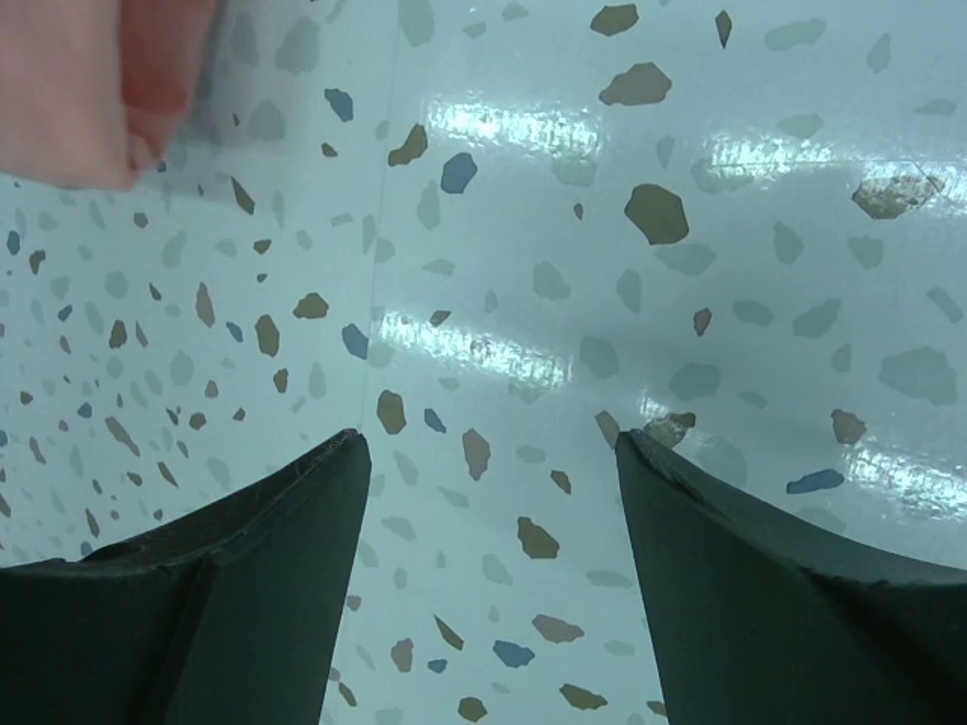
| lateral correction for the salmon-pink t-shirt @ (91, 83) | left |
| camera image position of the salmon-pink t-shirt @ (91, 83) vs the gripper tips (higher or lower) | higher |
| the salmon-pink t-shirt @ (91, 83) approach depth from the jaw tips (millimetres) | 110 |
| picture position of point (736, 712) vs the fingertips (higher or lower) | lower |
